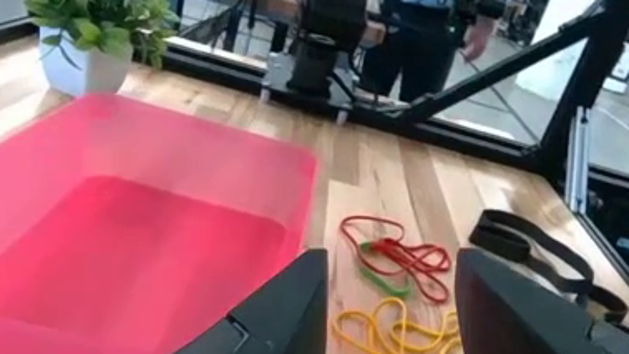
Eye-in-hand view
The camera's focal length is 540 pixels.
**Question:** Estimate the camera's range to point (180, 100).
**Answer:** 26.1 inches.

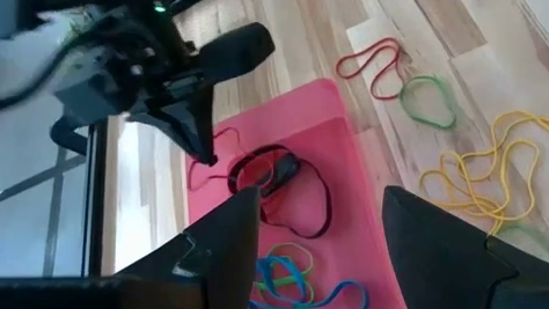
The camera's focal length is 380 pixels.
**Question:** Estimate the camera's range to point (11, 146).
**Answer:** 104.0 inches.

